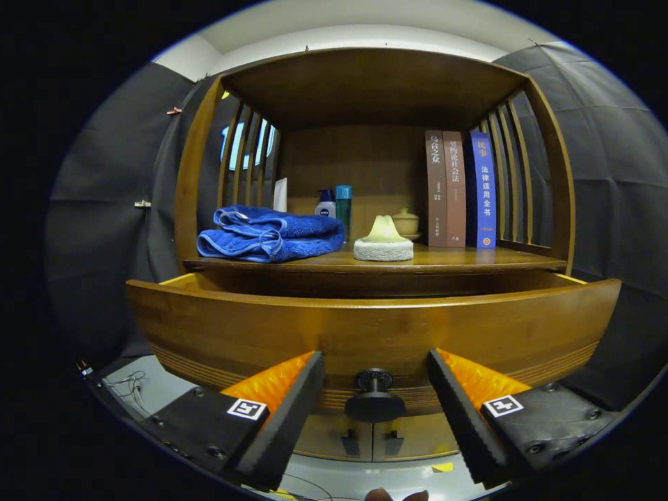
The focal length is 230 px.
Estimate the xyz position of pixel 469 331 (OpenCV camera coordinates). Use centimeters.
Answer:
(8.7, 6.2, 12.1)

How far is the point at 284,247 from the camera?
0.251 metres

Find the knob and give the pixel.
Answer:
(374, 396)

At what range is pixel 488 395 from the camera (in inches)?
2.45

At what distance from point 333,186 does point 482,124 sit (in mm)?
427

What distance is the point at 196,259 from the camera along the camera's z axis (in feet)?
0.900

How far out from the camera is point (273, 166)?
0.556 m

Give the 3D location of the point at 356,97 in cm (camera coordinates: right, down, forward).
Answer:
(2.8, -37.8, 38.4)

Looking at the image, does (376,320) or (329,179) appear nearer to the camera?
(376,320)

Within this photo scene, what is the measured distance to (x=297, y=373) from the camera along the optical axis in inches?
4.35

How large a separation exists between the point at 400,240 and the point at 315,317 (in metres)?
0.167

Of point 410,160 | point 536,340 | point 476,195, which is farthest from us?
point 410,160

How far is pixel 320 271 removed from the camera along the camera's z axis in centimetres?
24.2

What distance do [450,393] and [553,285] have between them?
0.238m

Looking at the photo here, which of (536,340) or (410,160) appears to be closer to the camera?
(536,340)

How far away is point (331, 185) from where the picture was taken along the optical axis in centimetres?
56.5

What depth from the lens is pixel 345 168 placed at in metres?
0.554

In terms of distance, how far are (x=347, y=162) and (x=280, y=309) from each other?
1.687 feet
